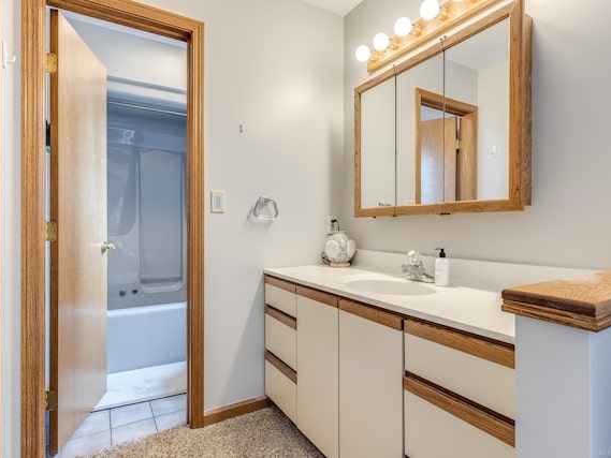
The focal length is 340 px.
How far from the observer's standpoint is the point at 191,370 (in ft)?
5.78

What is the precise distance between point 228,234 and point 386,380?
1.12m

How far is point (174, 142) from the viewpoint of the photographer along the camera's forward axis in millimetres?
3640

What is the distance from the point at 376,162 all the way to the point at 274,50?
2.90ft

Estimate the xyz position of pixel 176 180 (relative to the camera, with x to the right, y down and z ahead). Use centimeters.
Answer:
(-137, -52, 368)

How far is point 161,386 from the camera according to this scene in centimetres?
230

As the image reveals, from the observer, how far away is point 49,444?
1.59m

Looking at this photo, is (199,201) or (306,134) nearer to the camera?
(199,201)

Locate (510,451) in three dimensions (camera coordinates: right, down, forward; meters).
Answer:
(0.47, 0.51, 0.76)

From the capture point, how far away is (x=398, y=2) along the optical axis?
1793 millimetres

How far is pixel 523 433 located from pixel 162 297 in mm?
3553

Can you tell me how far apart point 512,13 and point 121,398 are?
279 cm

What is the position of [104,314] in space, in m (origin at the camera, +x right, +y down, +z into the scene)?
(-1.24, 0.53, 2.14)

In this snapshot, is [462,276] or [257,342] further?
[257,342]

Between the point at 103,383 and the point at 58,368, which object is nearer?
the point at 58,368

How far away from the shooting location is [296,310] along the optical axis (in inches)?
64.4

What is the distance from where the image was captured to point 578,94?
1097 mm

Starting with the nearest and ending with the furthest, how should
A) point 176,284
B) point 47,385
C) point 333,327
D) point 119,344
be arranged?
point 333,327
point 47,385
point 119,344
point 176,284

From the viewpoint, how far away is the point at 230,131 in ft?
6.12

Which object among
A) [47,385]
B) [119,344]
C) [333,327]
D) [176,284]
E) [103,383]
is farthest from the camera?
[176,284]

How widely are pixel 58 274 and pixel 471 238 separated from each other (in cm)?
185

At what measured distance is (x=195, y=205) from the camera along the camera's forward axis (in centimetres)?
176

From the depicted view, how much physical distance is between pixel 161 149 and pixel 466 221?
3158 mm
